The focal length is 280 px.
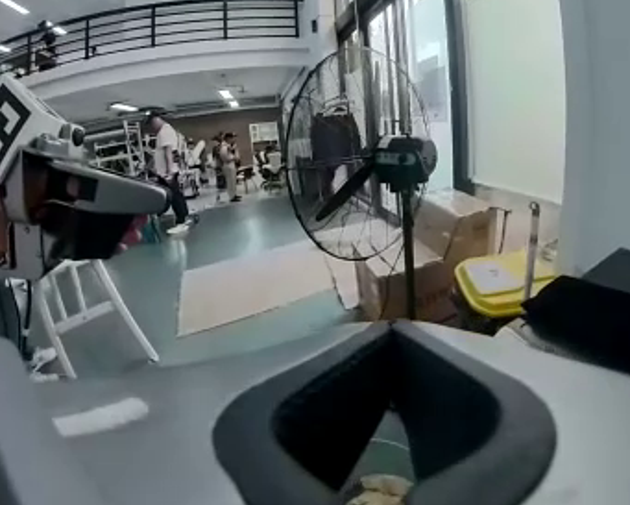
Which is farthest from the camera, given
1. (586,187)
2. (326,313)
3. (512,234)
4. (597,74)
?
(326,313)

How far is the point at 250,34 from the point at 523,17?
13.619ft

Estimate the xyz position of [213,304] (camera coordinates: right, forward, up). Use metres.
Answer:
(-0.739, 2.112, -0.383)

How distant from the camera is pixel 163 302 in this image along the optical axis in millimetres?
2212

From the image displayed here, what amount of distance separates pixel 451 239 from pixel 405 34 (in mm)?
1786

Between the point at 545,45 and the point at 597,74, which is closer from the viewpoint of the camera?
the point at 597,74

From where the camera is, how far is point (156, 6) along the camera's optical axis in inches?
125.38

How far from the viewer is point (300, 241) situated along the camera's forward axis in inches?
114.71

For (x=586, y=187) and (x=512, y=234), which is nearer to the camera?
(x=586, y=187)

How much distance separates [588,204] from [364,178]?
2.518 ft

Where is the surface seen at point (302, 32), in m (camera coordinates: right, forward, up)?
(-0.387, 3.582, 3.352)

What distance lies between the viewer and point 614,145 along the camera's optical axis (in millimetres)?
473

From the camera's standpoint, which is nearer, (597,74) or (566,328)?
(566,328)

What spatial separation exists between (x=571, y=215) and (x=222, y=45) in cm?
470.3

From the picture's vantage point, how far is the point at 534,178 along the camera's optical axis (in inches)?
40.93

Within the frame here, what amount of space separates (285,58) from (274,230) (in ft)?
8.91

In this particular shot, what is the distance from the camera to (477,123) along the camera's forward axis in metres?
1.32

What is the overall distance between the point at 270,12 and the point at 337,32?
4.821 feet

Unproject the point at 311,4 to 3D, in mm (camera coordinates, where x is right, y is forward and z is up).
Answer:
(-258, 2995, 3362)

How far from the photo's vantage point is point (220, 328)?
185.3 cm

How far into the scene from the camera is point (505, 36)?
2.978ft

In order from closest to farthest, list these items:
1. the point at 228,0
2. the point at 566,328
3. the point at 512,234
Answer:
1. the point at 566,328
2. the point at 512,234
3. the point at 228,0

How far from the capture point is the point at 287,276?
2.31 m
